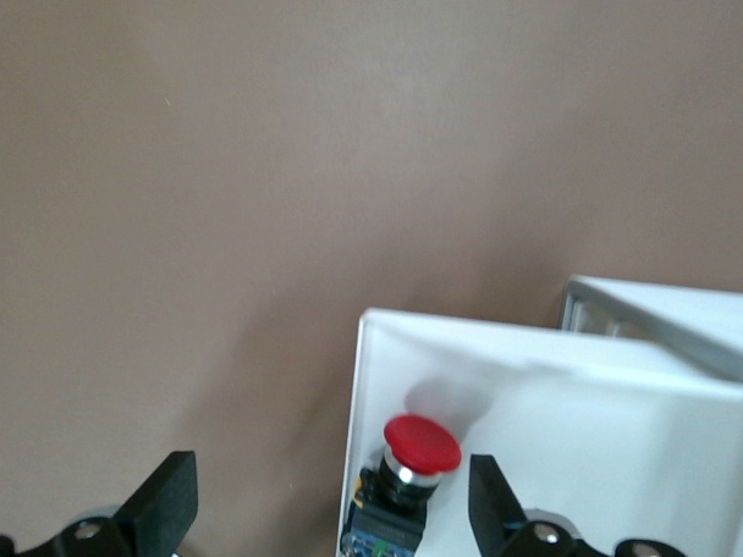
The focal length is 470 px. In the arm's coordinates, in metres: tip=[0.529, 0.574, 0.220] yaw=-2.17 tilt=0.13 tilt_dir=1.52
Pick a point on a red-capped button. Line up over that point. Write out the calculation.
Red-capped button: pixel (423, 446)
Going straight down, the gripper lands at: (361, 389)
Error right in the picture ~ 0.031 m
Error up in the picture ~ -0.017 m
Picture right, in the arm's axes = (cos(yaw), sin(yaw)) = (cos(-2.17), sin(-2.17)) = (-0.564, -0.826)
Picture up, in the arm's axes = (-sin(yaw), cos(yaw)) = (0.826, -0.564)
Move = error right * picture right + error up * picture up = 0.031 * (-0.564, -0.826) + (-0.017) * (0.826, -0.564) = (-0.032, -0.016) m
New position = tip + move = (0.529, 0.574) + (-0.032, -0.016) = (0.497, 0.558) m
Length of the move = sqrt((-0.032)**2 + (-0.016)**2) = 0.036 m
Lined up to begin with (within 0.02 m)? 0.036 >= 0.02, so no
